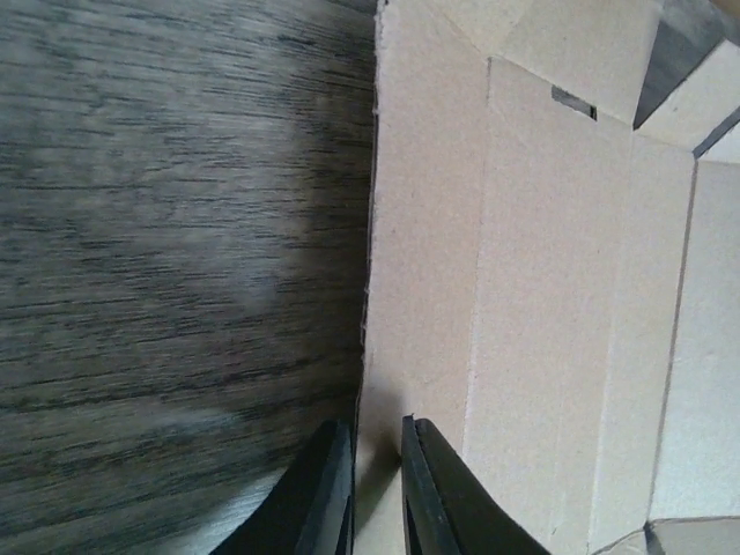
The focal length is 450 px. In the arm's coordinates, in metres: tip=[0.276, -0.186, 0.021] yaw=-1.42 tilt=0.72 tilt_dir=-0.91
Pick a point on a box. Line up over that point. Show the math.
Box: pixel (553, 286)
Spot straight below the gripper: (353, 432)
Error right in the image ≈ 0.090 m
Error up in the image ≈ 0.026 m
Image right, in the arm's axes = (cos(yaw), sin(yaw)) = (cos(-1.42), sin(-1.42)) = (0.150, -0.989)
Image up, in the arm's axes = (-sin(yaw), cos(yaw)) = (0.989, 0.150)
Move = error right * image right + error up * image up = 0.090 * (0.150, -0.989) + 0.026 * (0.989, 0.150) = (0.039, -0.085) m
Goal = tip + move = (0.276, -0.186) + (0.039, -0.085) = (0.315, -0.271) m
Distance to move = sqrt(0.039^2 + (-0.085)^2) = 0.094 m
Lined up before moving (within 0.02 m)? 0.094 >= 0.02, so no
